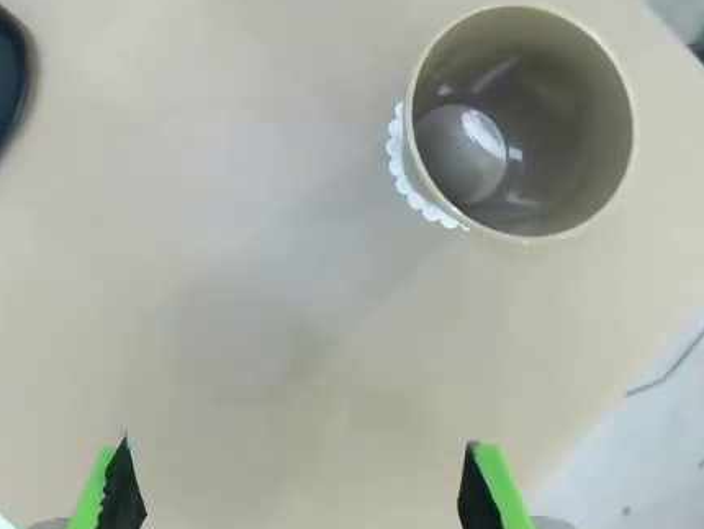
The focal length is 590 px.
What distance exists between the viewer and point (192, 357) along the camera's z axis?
36.7 cm

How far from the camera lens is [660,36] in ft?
1.126

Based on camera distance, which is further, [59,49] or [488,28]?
[59,49]

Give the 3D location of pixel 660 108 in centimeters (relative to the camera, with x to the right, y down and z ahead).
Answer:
(20.5, -10.3, 34.8)

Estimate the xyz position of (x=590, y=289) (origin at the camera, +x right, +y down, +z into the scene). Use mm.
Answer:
(153, 14, 360)

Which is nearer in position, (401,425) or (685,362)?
(401,425)

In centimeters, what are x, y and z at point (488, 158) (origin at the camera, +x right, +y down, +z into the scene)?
(8.3, -6.5, 35.2)

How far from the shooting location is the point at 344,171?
13.96 inches

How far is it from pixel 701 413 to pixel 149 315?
1350 mm

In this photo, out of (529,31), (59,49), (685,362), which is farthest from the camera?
(685,362)

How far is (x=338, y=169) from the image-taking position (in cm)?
35.4

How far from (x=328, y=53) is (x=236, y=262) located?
0.462 feet

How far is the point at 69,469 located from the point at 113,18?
31.7 centimetres

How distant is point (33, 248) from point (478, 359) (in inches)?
11.92

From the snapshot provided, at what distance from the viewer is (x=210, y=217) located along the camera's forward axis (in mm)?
358

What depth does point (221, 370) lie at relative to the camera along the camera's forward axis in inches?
14.48

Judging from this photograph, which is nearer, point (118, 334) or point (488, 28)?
point (488, 28)

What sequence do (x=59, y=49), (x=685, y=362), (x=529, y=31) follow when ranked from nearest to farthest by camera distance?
(x=529, y=31)
(x=59, y=49)
(x=685, y=362)

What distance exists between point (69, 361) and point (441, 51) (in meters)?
0.309

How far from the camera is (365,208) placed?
35.6 centimetres

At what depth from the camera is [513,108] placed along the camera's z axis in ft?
1.065

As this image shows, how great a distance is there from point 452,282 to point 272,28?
7.52 inches

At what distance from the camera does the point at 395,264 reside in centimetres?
35.9
